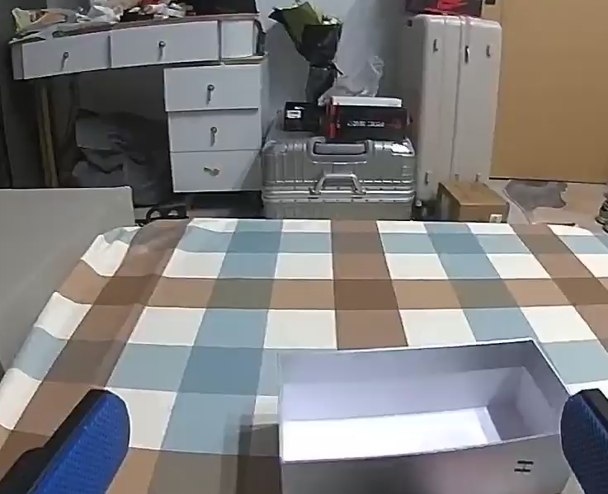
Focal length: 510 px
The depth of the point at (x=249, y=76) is 1.66 m.
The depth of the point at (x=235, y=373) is 0.41 m.
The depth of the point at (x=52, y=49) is 1.58 m.
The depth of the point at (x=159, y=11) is 1.60 m.
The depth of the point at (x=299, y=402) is 0.34 m.
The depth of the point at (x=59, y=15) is 1.65 m.
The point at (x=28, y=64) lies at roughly 1.61 m from the camera.
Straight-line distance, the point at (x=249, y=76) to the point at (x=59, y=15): 0.82 m.
